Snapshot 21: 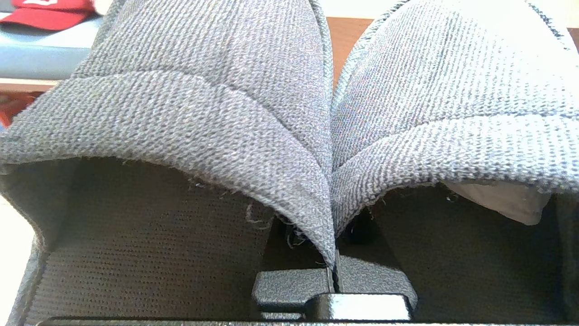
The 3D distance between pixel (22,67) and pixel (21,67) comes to 0.003 m.
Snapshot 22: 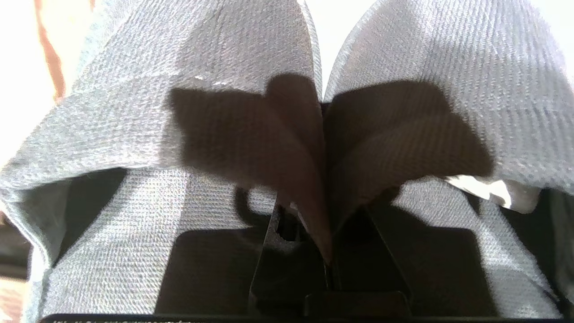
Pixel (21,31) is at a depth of 0.452 m.
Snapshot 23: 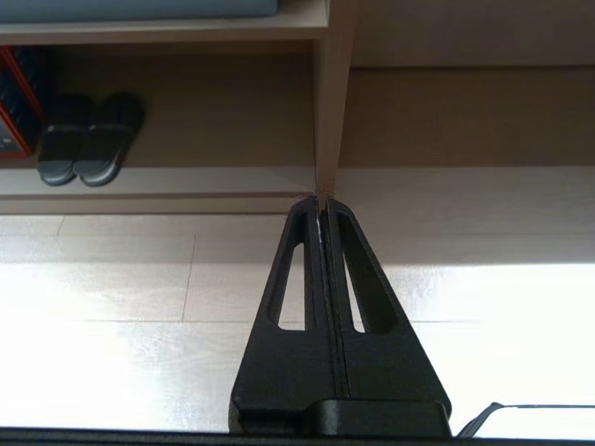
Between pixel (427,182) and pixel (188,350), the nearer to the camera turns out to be pixel (188,350).
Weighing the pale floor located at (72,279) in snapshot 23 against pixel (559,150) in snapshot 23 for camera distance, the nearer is the pale floor located at (72,279) in snapshot 23.
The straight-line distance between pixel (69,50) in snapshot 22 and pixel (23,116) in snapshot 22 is 0.162 m.
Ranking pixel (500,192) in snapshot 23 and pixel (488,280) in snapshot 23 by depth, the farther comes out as pixel (500,192) in snapshot 23.
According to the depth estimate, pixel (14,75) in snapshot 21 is 0.684 m from the camera.
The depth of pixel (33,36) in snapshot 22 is 0.452 m.
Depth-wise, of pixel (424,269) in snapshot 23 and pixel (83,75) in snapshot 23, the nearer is pixel (424,269) in snapshot 23.
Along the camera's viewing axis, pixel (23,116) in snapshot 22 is 0.501 m out.
